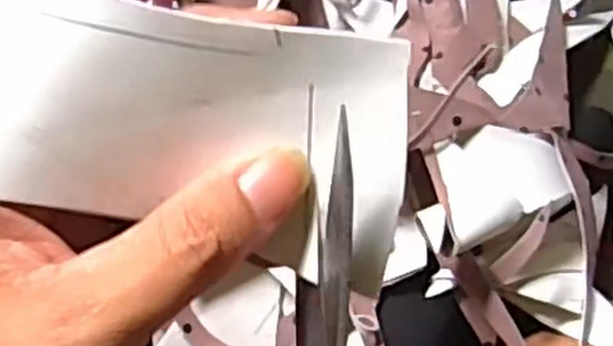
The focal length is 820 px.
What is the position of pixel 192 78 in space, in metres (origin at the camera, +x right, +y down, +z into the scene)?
(-0.027, -0.023, 0.197)

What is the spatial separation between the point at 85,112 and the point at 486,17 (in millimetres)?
323

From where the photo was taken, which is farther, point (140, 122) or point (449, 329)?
point (449, 329)

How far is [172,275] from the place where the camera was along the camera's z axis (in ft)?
0.61

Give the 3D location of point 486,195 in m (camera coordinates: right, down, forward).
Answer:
(0.083, 0.010, 0.380)

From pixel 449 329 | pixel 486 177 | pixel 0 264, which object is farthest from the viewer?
pixel 449 329

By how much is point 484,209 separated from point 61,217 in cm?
22.0

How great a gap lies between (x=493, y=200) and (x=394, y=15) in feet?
0.44

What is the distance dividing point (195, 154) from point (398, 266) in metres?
0.23

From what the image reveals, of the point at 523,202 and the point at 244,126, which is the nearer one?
the point at 244,126

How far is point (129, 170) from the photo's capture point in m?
0.20

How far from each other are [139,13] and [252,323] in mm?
257

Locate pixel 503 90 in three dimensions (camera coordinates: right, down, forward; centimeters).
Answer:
(11.0, -4.6, 45.7)

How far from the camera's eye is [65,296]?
0.594ft

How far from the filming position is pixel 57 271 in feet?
0.61

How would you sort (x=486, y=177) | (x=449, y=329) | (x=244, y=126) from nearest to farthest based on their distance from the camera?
(x=244, y=126) < (x=486, y=177) < (x=449, y=329)

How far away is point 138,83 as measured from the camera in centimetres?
19.3

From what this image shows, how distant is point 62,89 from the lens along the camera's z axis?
18.6 cm

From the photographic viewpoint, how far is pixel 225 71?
19.9 centimetres

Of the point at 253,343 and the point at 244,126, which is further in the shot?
the point at 253,343

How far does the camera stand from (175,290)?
0.19 metres

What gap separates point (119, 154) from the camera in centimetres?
19.8

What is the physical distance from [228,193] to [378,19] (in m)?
0.29
